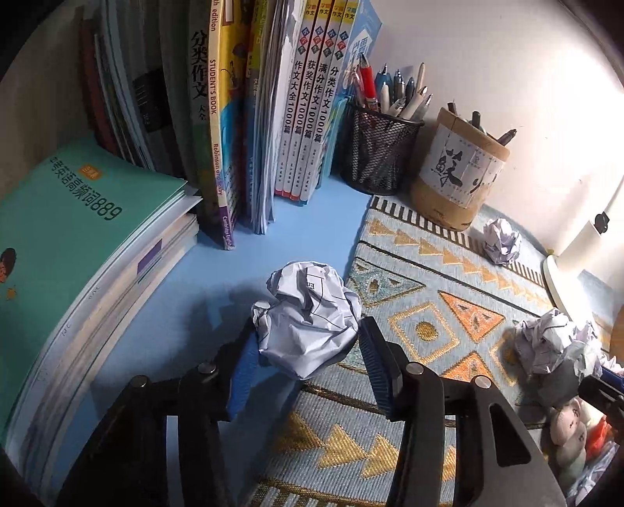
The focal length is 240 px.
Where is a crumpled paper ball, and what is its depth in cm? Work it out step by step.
Position in the image: (309, 318)
Opposite edges: (282, 368), (332, 267)
Size in the image = √((332 - 282)² + (368 - 267)²) = 113 px
True size ≈ 5.2 cm
Depth = focal length × true size / size in the image = 240 × 5.2 / 113 = 11.0 cm
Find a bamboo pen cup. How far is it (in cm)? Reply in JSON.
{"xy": [460, 167], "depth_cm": 19.3}
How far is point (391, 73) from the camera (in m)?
0.216
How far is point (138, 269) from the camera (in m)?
0.121
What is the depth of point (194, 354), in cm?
12.4
